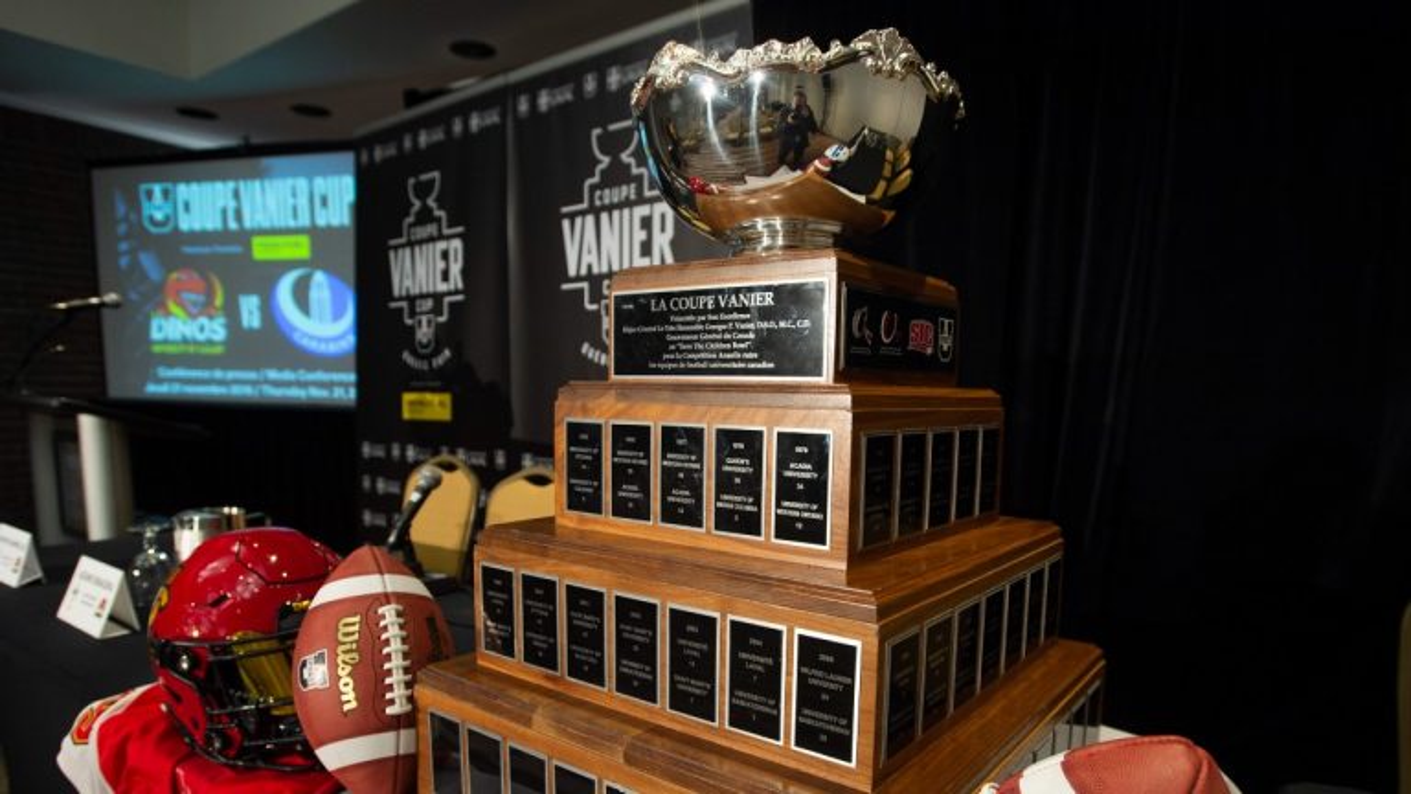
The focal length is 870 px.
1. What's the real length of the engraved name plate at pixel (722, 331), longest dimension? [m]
0.221
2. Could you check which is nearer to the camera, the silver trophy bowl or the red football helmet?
silver trophy bowl
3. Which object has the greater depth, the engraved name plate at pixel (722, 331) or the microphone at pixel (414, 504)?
microphone
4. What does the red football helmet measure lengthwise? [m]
0.281
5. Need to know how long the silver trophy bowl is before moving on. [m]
0.322
